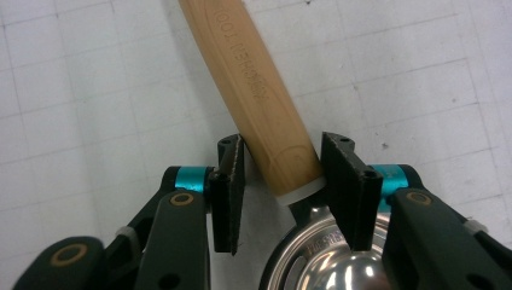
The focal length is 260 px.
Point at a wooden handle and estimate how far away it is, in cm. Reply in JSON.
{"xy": [226, 35], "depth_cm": 9.2}
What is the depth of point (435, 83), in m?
0.107
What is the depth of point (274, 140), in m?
0.090
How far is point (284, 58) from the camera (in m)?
0.108
